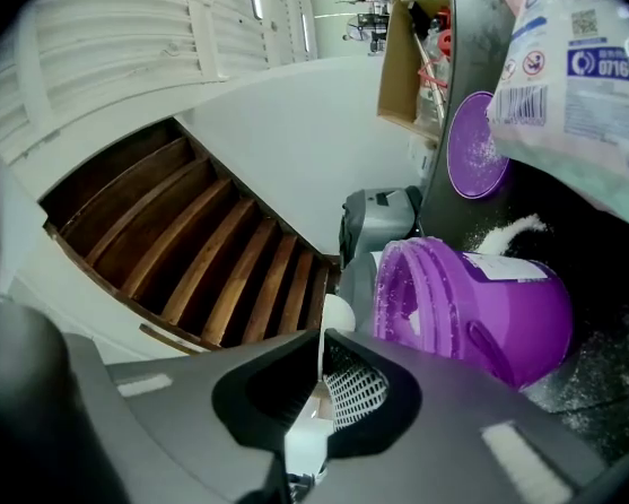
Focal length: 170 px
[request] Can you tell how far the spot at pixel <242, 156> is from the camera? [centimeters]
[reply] 121.8 centimeters.
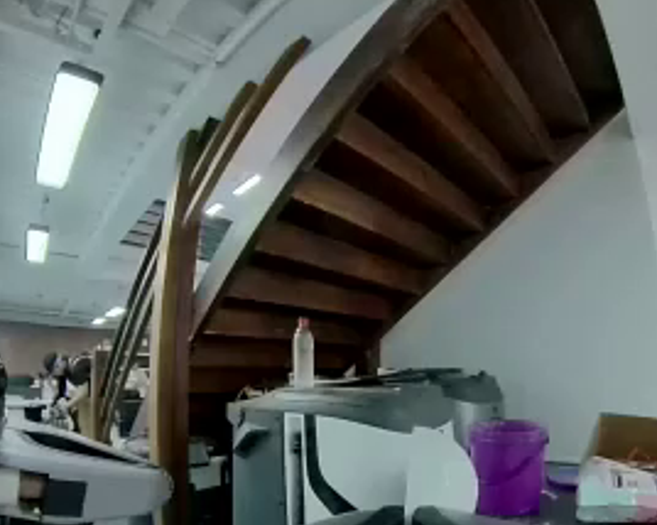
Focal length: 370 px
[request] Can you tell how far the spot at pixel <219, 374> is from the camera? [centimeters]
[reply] 204.0 centimeters.
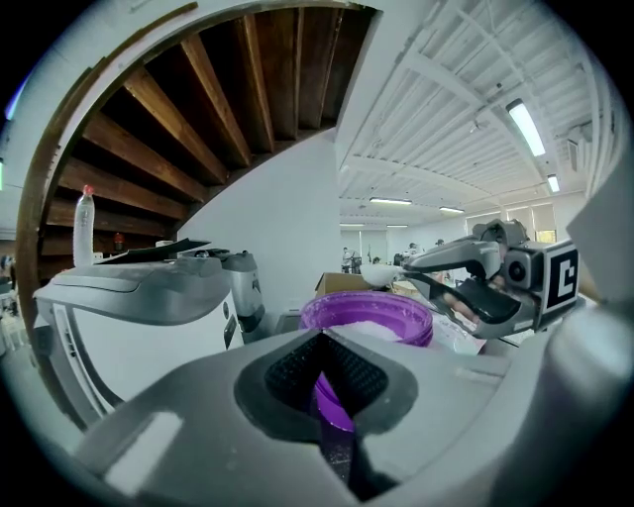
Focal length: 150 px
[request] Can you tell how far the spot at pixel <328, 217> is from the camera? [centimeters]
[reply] 144.5 centimeters.
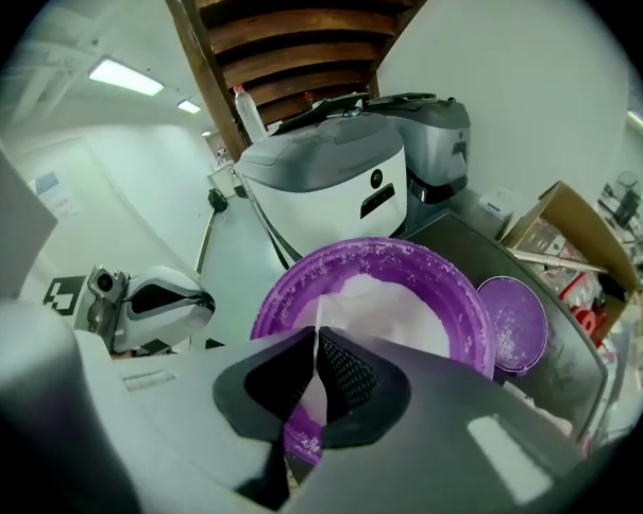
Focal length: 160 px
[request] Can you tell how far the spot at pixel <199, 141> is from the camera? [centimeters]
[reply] 304.1 centimeters.
